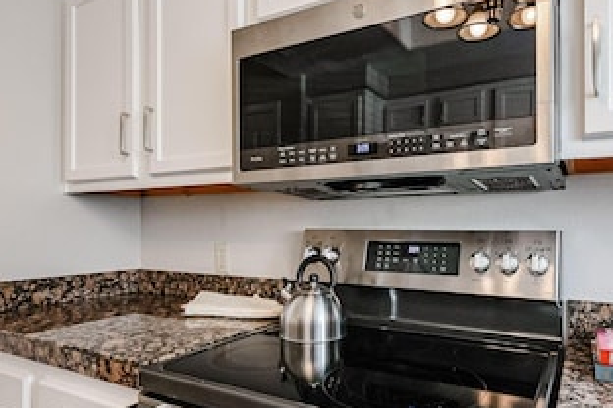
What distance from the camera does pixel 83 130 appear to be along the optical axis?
1.84 metres

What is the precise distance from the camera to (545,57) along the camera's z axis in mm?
832

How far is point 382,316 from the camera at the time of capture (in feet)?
4.40

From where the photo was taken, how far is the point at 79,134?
6.09 ft

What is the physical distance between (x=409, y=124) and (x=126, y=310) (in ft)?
3.97

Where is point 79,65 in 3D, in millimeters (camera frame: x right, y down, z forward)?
(-789, -482, 1868)

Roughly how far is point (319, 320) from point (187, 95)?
796 mm

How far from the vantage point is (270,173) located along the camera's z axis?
123cm

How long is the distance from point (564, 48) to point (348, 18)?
1.48 feet

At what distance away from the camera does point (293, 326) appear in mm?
1205

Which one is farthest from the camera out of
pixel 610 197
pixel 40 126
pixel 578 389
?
pixel 40 126

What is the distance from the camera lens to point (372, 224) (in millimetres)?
1468

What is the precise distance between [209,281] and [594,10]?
1516 mm

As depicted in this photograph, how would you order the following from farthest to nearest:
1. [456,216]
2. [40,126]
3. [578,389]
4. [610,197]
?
1. [40,126]
2. [456,216]
3. [610,197]
4. [578,389]

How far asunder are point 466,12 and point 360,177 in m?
0.39

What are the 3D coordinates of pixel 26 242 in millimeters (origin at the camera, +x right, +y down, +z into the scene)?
(-965, 148, 1816)

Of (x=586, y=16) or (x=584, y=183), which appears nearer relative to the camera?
(x=586, y=16)

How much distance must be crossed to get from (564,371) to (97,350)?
105cm

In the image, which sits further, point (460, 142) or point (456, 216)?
point (456, 216)

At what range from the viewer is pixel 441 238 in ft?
4.15

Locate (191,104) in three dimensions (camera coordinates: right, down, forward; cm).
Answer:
(-33, -29, 151)

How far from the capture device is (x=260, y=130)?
1.25 m

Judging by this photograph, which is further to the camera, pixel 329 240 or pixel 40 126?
pixel 40 126
